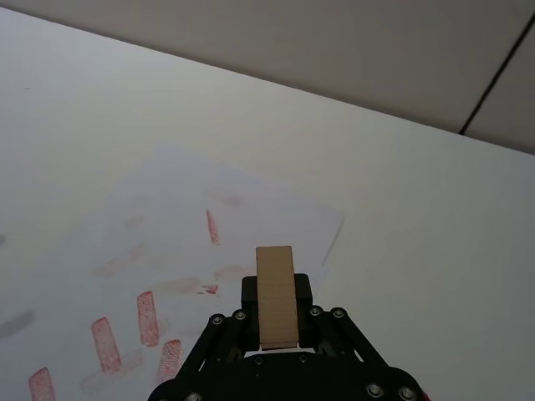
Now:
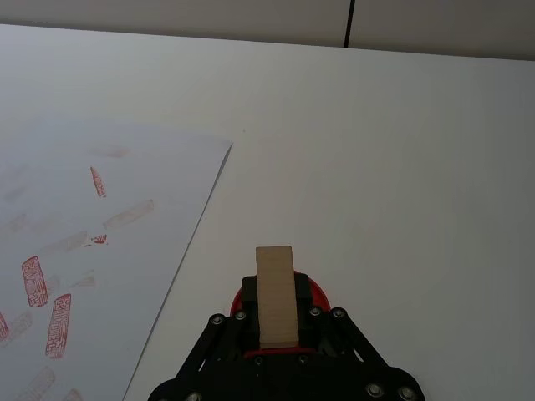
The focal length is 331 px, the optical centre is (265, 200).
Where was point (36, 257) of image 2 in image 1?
[150, 293]
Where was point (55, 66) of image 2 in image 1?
[179, 97]
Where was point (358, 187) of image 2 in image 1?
[470, 293]
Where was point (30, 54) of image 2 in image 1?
[158, 81]
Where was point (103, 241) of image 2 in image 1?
[214, 292]
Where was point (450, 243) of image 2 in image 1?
out of view
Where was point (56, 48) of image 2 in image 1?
[181, 79]
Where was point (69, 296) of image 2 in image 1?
[179, 342]
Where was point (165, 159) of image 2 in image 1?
[278, 218]
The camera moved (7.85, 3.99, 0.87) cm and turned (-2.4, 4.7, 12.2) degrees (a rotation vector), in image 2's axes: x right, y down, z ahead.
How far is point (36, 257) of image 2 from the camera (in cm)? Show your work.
Same point in image 1: (150, 293)
Lens distortion: small
With the camera's turn undone = (150, 293) rotated by (2.4, -4.7, -12.2) degrees = (142, 306)
Parallax in x = 142 - 36 = 106 px
Pixels from centre = 142 - 265 = -123 px
Depth = (focal length × move right - pixels from centre × move ahead) / parallax = (331 × 7.85 - (-123) × 0.87) / 106 = (2598.35 - (-107.01)) / 106 = 2705.36 / 106 = 25.5 cm
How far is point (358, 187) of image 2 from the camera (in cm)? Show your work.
Same point in image 1: (470, 293)
Lens distortion: small
With the camera's turn undone = (470, 293) rotated by (2.4, -4.7, -12.2) degrees = (445, 234)
Parallax in x = 445 - 358 = 87 px
Pixels from centre = 445 - 265 = 180 px
Depth = (focal length × move right - pixels from centre × move ahead) / parallax = (331 × 7.85 - 180 × 0.87) / 87 = (2598.35 - 156.6) / 87 = 2441.75 / 87 = 28.1 cm
